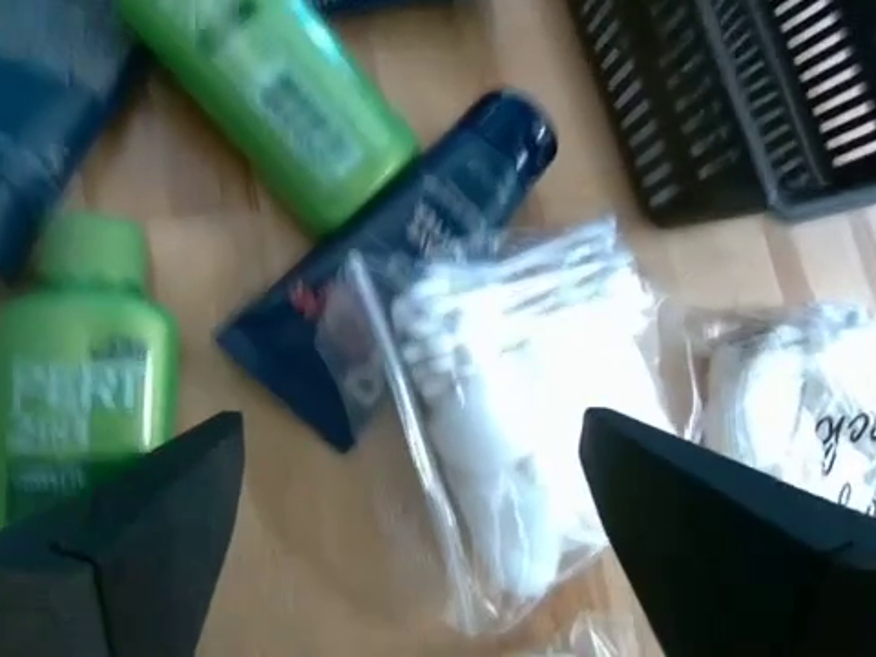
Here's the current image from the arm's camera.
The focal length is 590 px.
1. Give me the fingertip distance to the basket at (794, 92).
22.0 cm
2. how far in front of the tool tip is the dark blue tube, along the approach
5.2 cm
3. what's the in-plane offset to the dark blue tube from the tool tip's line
Left 0.4 cm, up 2.4 cm
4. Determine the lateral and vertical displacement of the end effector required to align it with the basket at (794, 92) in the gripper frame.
Right 15.3 cm, up 6.2 cm
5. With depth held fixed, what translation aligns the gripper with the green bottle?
Left 6.7 cm, up 0.1 cm
